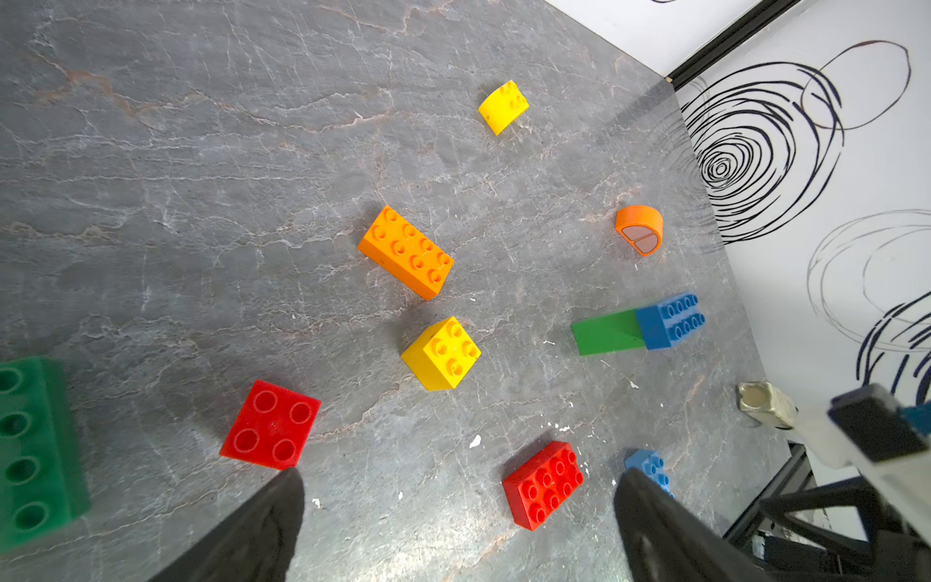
| the red square at [269, 433] from gripper fingertips | 101 millimetres |
| the yellow lego cube at [444, 352] from gripper fingertips | 109 millimetres |
| the green brick at [606, 334] from gripper fingertips | 248 millimetres |
